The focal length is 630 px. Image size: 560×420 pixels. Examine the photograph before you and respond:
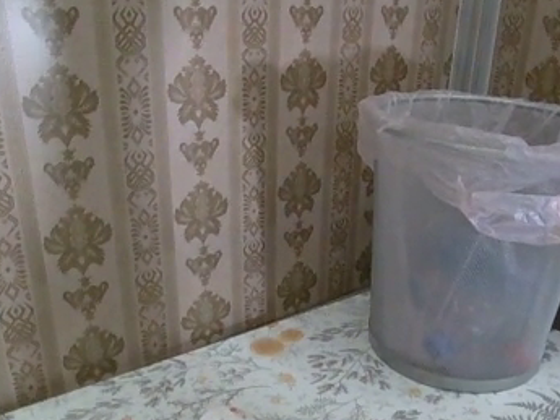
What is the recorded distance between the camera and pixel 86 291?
26.31 inches

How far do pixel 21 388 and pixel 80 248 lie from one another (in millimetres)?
158

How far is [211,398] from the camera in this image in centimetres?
65.9

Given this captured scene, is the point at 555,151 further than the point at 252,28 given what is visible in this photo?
No

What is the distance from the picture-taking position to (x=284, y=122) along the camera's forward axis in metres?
0.76

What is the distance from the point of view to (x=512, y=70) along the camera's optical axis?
2.847 ft

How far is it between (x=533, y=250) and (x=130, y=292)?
426 millimetres

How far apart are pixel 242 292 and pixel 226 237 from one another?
84 millimetres

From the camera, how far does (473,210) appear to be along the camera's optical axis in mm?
574

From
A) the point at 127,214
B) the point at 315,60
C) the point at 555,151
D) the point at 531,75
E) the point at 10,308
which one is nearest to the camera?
the point at 555,151

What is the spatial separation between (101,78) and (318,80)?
26.7 centimetres

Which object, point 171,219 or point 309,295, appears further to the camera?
point 309,295

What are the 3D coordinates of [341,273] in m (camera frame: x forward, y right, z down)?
(0.901, 0.089, 0.091)

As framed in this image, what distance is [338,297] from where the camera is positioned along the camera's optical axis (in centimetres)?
91.3

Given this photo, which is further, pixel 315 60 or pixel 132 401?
pixel 315 60

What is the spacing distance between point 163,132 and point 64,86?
0.11m

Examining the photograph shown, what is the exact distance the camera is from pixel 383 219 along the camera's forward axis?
0.68m

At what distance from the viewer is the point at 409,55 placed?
851 mm

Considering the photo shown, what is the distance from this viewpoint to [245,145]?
0.73 metres

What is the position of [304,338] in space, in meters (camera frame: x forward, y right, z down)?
(0.772, 0.030, 0.159)

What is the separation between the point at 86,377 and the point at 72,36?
356 millimetres

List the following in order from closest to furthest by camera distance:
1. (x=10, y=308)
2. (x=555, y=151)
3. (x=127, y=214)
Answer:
(x=555, y=151) < (x=10, y=308) < (x=127, y=214)

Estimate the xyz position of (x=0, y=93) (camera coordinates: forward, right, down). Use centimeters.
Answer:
(56.7, -23.9, -9.9)
